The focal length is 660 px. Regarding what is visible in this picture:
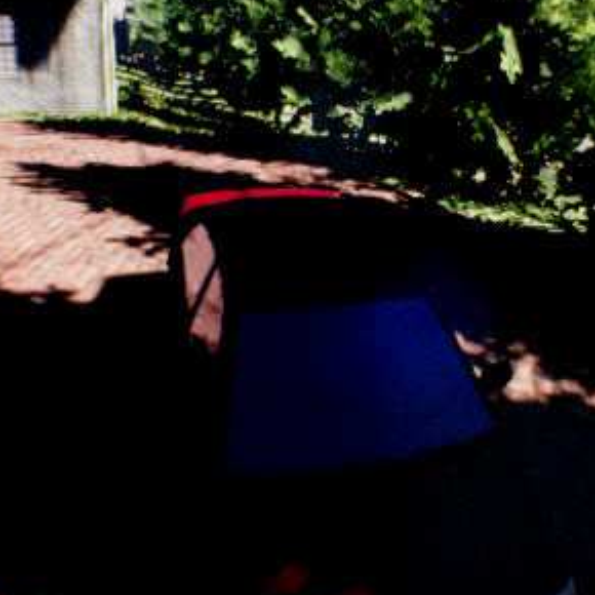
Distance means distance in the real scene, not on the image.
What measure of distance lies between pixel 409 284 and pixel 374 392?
2.88 ft

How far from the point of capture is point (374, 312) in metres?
4.19

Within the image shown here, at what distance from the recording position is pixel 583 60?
30.2 feet

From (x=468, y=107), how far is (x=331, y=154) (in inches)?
141

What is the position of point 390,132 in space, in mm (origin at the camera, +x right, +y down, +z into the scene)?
(1686, -2962, 11264)

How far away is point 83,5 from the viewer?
1674 centimetres

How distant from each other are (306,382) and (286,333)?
13.4 inches

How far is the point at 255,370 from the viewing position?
3904 mm

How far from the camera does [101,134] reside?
46.0 feet

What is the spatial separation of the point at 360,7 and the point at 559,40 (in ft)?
22.7

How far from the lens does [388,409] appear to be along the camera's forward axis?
385cm

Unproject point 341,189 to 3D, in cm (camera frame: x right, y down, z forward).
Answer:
(76, -180, 1059)

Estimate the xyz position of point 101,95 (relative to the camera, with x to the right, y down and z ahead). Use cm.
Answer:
(-513, -548, 1770)

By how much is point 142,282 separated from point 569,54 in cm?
715

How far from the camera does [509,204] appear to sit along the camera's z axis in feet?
33.4

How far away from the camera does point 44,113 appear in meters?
17.6

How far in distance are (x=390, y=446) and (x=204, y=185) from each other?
7.12 m

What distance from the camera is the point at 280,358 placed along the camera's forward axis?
3946 mm
